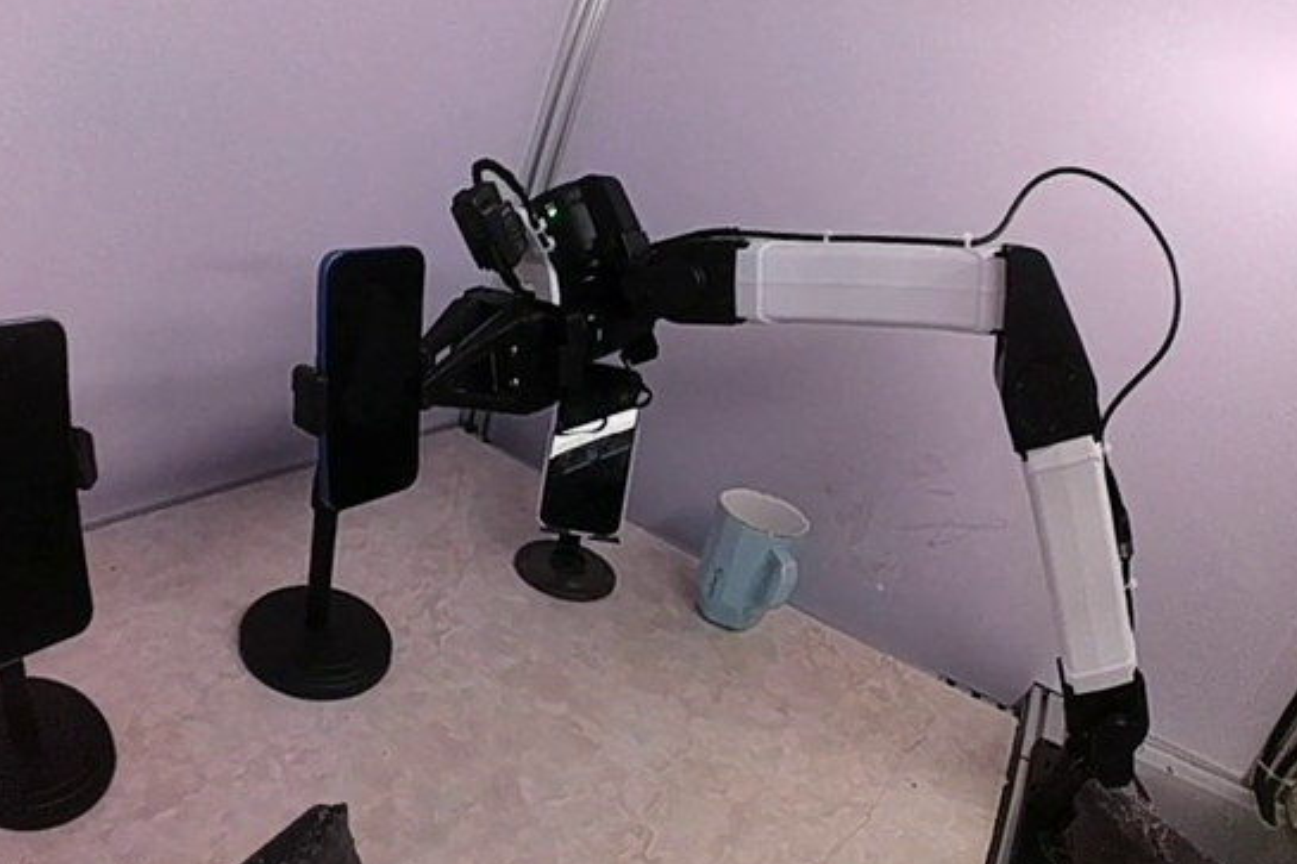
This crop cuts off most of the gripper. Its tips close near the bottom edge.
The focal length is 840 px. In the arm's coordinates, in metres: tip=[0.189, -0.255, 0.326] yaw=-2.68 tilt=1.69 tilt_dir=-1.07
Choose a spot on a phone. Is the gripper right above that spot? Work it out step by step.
Phone: at (15, 539)
Where the gripper would land: below the image
Gap right in the image ~ -0.267 m
Gap up in the image ~ 0.171 m
Image right, in the arm's axes = (cos(yaw), sin(yaw)) = (cos(-2.68), sin(-2.68)) = (-0.895, -0.445)
Image up, in the arm's axes = (-sin(yaw), cos(yaw)) = (0.445, -0.895)
Move = gap right * image right + gap up * image up = -0.267 * (-0.895, -0.445) + 0.171 * (0.445, -0.895) = (0.315, -0.034) m
Target = tip + move = (0.189, -0.255) + (0.315, -0.034) = (0.504, -0.289) m
Length of the move = sqrt(0.315**2 + (-0.034)**2) = 0.317 m
Lined up (within 0.02 m)? 0.317 >= 0.02, so no
